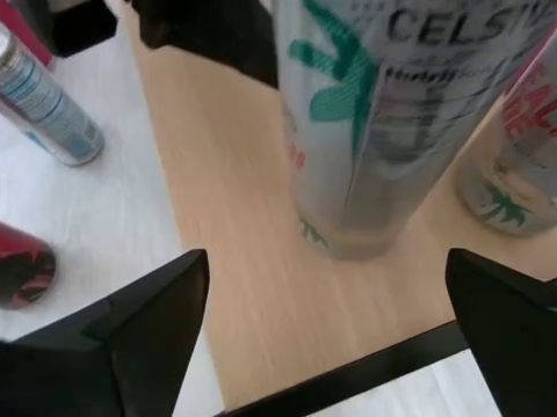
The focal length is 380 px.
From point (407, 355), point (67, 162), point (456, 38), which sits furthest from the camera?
point (67, 162)

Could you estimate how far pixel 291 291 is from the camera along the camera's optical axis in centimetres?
18.2

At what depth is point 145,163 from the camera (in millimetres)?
383

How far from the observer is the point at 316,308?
178mm

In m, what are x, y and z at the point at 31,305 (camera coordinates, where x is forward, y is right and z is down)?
(0.338, -0.216, 0.085)

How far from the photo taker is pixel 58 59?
1.454 ft

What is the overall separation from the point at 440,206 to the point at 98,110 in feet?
1.211

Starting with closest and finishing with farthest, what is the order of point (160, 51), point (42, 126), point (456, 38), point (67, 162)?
1. point (456, 38)
2. point (160, 51)
3. point (42, 126)
4. point (67, 162)

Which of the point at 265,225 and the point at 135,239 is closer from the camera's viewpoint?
the point at 265,225

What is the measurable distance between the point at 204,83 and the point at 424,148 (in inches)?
6.73

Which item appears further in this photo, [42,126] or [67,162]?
[67,162]

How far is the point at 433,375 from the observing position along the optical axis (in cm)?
28.6

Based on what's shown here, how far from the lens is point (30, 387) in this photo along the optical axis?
1.70 inches

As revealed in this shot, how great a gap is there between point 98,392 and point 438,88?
0.259 feet

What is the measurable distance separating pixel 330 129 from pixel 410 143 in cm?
2.0

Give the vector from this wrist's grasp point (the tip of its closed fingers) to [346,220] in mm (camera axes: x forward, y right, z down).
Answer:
(30, 10, -14)

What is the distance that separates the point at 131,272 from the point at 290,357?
0.219 meters

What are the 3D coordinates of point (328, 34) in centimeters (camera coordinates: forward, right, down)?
(7.1, 1.0, -3.3)

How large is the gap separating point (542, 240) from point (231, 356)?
16.1 centimetres

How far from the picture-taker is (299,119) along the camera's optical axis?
0.328ft

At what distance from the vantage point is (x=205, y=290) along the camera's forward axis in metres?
0.104

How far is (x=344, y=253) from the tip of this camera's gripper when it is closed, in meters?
0.067

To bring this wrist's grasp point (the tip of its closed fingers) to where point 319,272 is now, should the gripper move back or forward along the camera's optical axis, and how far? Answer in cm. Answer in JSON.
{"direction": "forward", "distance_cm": 7.5}

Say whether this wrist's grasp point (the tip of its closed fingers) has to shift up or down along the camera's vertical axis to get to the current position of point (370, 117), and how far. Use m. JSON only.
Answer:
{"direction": "up", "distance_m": 0.039}

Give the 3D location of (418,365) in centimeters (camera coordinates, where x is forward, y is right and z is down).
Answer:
(13.8, 5.2, 5.9)

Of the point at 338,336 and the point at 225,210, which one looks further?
the point at 225,210

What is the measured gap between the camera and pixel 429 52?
6.6 cm
